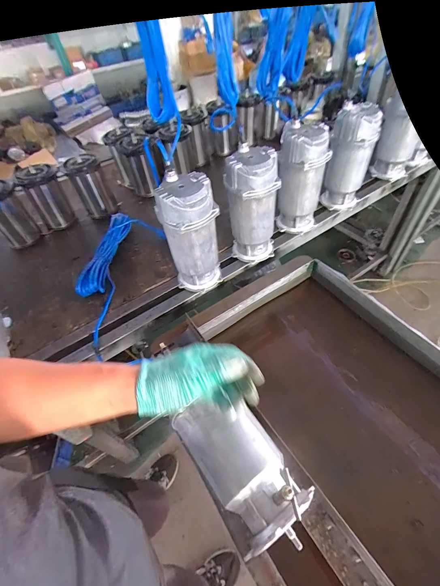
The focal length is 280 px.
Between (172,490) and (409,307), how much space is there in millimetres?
1583

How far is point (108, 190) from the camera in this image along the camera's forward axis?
1.079 metres

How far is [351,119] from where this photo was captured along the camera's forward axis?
0.799m

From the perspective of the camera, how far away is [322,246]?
2000 mm

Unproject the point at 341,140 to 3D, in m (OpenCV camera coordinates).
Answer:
(0.369, -0.465, 0.848)

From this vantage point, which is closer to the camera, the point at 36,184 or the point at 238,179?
the point at 238,179

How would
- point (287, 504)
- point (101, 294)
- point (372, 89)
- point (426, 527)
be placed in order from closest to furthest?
point (287, 504), point (426, 527), point (101, 294), point (372, 89)

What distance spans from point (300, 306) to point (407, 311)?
1.103 m

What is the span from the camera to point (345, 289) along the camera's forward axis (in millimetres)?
804

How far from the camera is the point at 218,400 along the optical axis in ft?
1.326

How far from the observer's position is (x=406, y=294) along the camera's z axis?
1720 mm

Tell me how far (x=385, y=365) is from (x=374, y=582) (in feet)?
1.545

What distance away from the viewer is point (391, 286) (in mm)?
1755

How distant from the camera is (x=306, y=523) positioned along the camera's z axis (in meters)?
0.462

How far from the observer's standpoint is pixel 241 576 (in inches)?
39.24

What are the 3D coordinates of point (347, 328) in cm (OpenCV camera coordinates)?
(37.9, 10.6, 82.7)

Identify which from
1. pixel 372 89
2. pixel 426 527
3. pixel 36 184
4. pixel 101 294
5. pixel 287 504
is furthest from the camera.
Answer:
pixel 372 89

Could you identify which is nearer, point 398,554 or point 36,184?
point 398,554

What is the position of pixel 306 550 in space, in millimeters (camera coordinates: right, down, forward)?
(188, 557, 603)

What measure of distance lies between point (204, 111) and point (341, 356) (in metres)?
1.106

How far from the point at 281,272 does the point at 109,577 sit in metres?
0.714

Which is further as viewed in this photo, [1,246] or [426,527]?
[1,246]

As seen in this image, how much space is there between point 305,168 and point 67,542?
2.792ft
